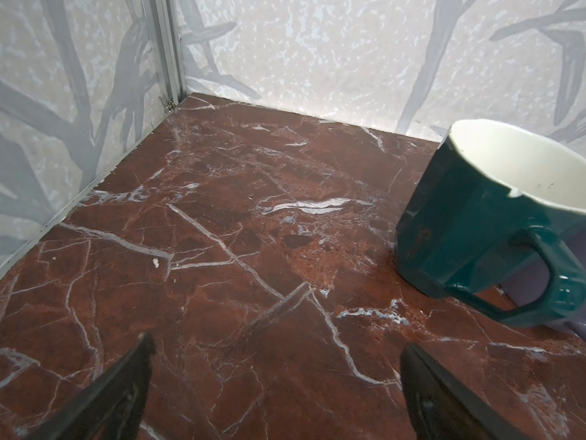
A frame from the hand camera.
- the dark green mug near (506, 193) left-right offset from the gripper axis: Right: 11.4 cm.
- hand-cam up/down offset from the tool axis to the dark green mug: Up: 4.0 cm.
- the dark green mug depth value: 12.5 cm.
